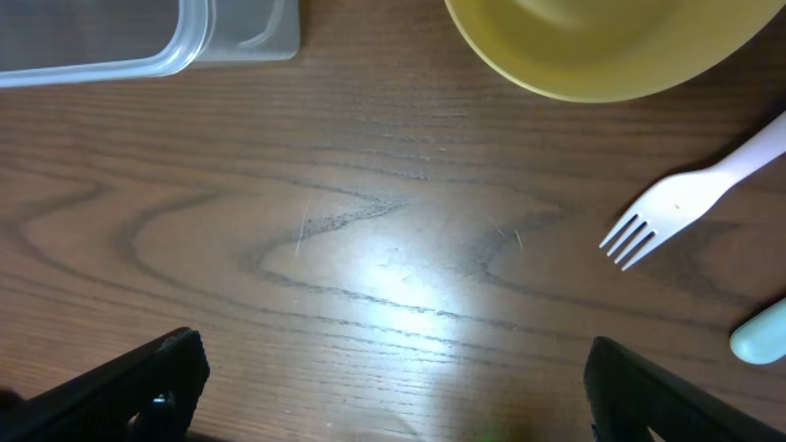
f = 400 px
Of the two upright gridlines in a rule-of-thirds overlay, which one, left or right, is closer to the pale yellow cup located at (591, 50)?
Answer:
Right
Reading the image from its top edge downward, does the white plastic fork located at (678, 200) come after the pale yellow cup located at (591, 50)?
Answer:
Yes
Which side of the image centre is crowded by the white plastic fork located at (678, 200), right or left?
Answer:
Right
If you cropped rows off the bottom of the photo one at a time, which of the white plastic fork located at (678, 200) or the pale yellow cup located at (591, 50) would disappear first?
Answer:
The white plastic fork
